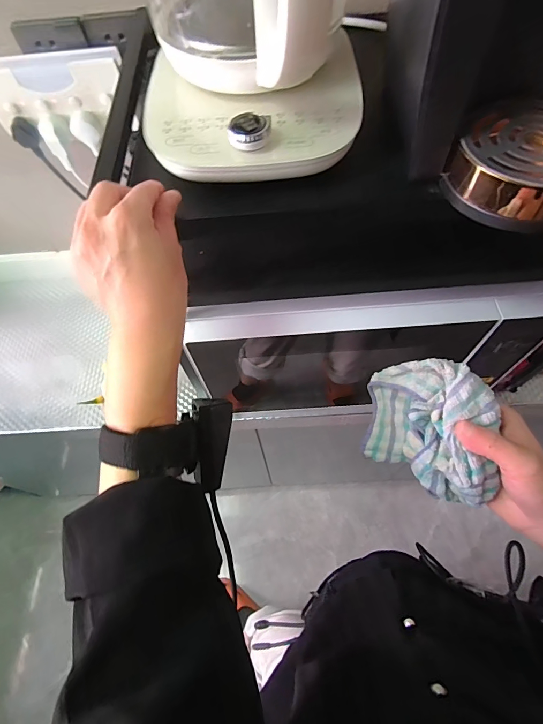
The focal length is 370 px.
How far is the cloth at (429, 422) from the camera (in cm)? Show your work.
Edge pixels: (441, 359), (441, 499)
Actual size ≈ 10.9 cm
Size in the image = 499 - 359 = 140 px
Depth = focal length * actual size / size in the image = 370 * 10.9 / 140 = 28.8 cm
